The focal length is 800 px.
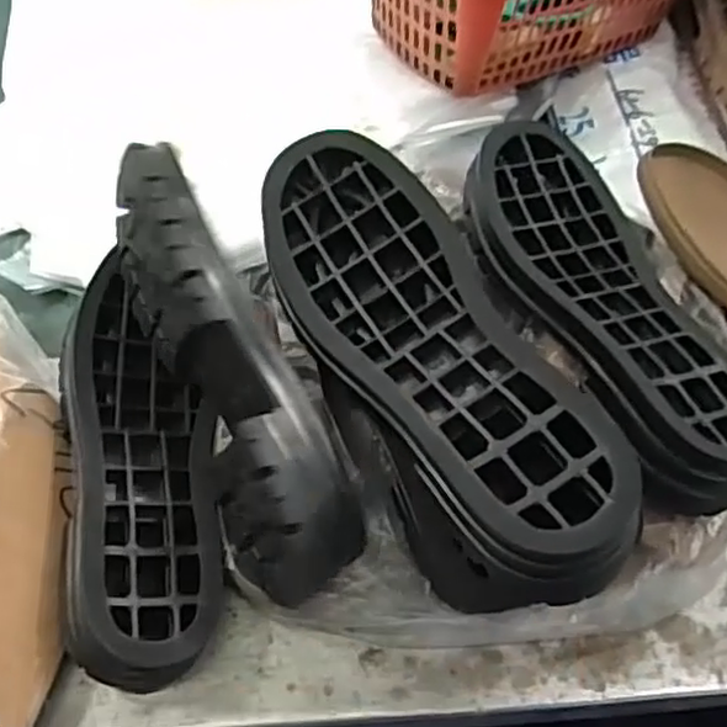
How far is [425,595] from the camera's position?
0.45m

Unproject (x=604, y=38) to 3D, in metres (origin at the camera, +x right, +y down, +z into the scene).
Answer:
(0.177, -0.241, 0.626)

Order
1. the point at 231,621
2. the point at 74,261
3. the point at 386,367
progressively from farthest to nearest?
the point at 74,261 → the point at 231,621 → the point at 386,367

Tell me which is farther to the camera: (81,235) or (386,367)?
(81,235)

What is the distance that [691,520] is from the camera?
0.44 metres

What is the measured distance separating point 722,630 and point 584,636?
77 mm

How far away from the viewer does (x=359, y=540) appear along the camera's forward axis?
396 millimetres

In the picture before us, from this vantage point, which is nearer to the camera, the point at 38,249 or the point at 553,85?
the point at 38,249

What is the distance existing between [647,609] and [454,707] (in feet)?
0.41

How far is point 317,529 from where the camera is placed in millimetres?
376

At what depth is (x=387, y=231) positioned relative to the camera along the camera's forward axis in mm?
426

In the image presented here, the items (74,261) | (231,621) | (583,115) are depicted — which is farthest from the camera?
(583,115)

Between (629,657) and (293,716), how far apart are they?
18.9 cm

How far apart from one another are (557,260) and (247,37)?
332 millimetres

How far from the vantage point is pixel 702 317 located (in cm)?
52.4

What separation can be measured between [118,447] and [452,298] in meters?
0.19

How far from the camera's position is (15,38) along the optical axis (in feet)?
1.97

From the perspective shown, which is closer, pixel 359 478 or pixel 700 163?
pixel 359 478

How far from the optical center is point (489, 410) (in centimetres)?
37.8

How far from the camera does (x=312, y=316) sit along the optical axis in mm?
402

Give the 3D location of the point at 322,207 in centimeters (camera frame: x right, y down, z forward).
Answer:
(-2.3, -8.3, 43.4)

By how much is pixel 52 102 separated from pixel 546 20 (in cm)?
35.8

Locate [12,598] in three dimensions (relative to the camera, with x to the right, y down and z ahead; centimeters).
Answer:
(-17.2, 11.5, 37.7)
